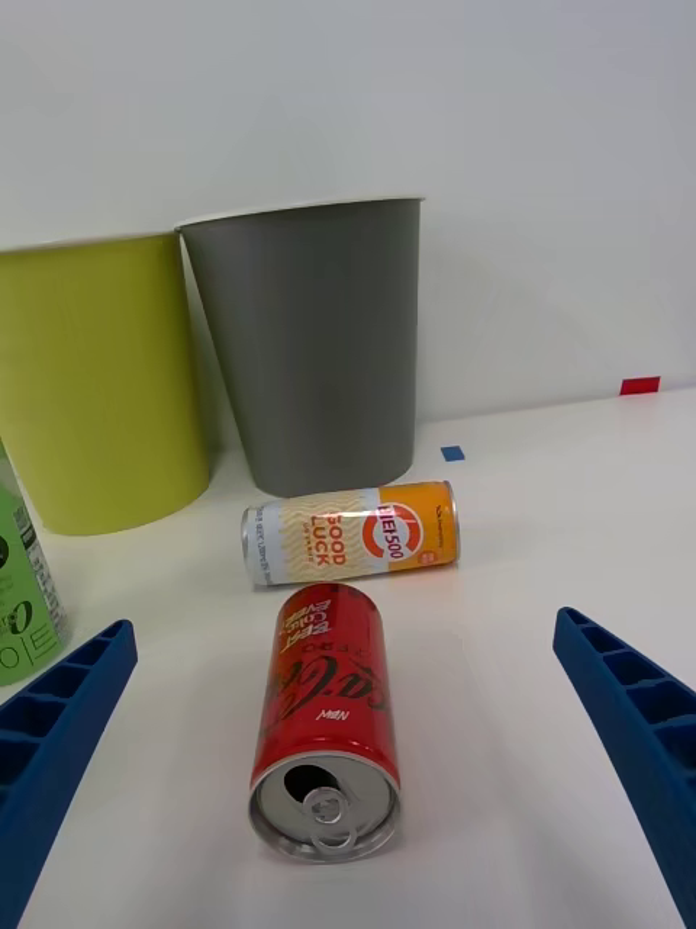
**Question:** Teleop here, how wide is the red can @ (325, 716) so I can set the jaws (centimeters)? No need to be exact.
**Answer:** 5 centimeters

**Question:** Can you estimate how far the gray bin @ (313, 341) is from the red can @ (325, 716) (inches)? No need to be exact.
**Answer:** 12 inches

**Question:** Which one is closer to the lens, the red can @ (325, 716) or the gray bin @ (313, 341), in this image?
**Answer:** The red can

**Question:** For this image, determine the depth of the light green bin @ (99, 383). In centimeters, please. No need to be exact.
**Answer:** 43 centimeters

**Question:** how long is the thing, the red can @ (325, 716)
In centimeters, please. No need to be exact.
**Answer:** 11 centimeters

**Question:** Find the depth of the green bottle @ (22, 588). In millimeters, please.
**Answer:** 306 millimeters

